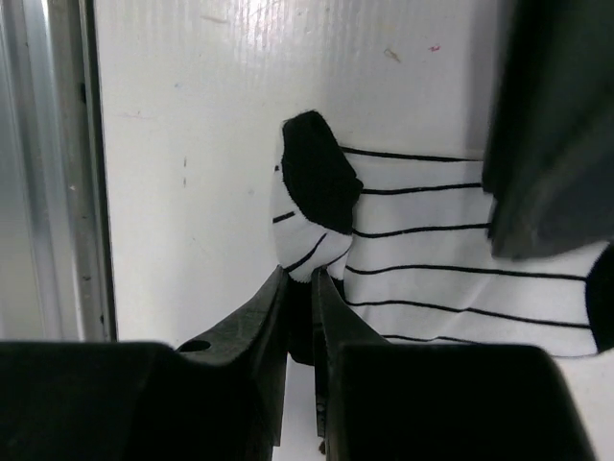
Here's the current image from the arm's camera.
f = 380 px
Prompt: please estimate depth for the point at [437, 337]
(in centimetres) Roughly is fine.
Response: 16 centimetres

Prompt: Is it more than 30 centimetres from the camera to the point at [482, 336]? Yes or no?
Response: no

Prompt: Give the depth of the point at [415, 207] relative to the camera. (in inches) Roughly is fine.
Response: 6 inches

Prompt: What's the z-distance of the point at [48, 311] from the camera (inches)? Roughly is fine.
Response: 7 inches

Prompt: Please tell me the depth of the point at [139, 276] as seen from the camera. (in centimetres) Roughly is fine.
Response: 17 centimetres

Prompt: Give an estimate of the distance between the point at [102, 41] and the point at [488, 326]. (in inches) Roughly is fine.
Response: 8 inches

